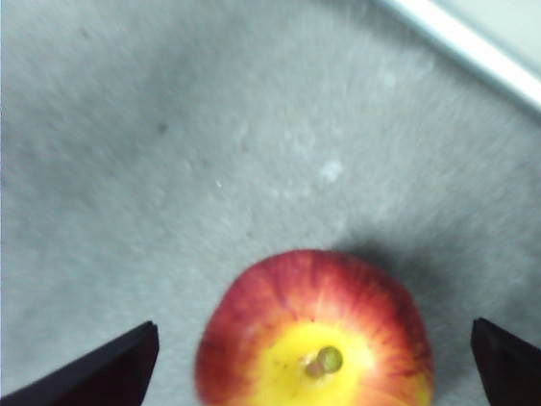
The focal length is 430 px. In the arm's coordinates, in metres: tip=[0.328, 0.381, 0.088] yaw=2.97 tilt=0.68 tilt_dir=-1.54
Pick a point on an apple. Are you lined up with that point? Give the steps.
Apple: at (312, 367)
Spot straight below the gripper: (318, 333)
Gap right in the picture ~ 0.000 m
Gap up in the picture ~ -0.009 m
Picture right, in the arm's axes = (cos(yaw), sin(yaw)) = (cos(2.97), sin(2.97)) = (-0.985, 0.171)
Picture up, in the arm's axes = (-sin(yaw), cos(yaw)) = (-0.171, -0.985)
Move = gap right * picture right + gap up * picture up = 0.000 * (-0.985, 0.171) + (-0.009) * (-0.171, -0.985) = (0.002, 0.009) m
Target = tip + move = (0.328, 0.381) + (0.002, 0.009) = (0.330, 0.390) m
Distance to move = sqrt(0.002**2 + 0.009**2) = 0.009 m
Lined up (within 0.02 m)? 0.009 < 0.02, so yes
